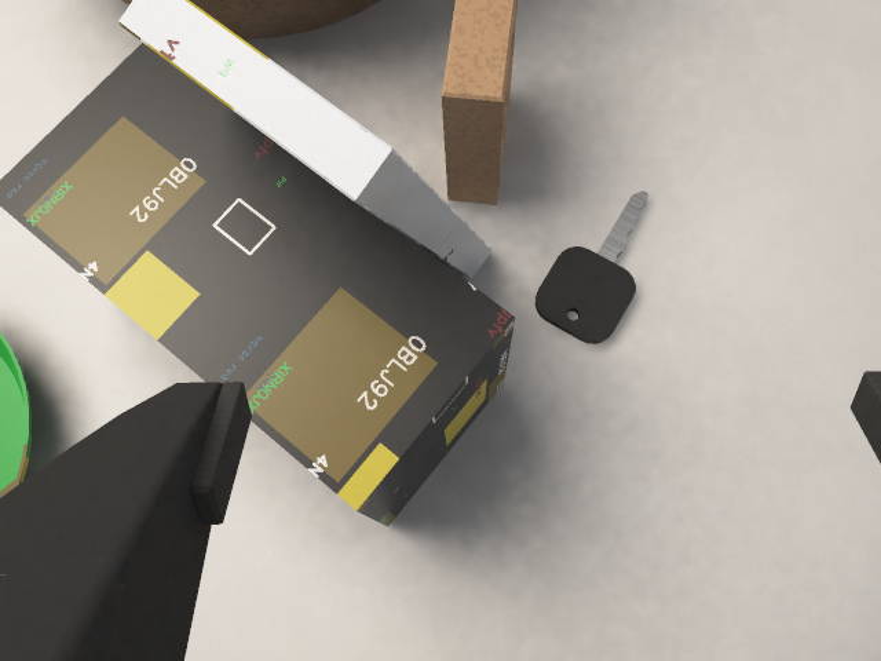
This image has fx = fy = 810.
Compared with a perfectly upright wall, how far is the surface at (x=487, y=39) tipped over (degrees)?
90

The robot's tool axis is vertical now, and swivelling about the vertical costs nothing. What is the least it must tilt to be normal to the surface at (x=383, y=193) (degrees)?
90

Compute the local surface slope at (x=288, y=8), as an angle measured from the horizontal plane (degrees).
72

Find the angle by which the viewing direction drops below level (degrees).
74

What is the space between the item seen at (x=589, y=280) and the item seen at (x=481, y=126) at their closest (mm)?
27

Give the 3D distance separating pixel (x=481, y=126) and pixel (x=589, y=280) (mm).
64

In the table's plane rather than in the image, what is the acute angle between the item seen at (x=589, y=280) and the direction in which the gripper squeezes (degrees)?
58

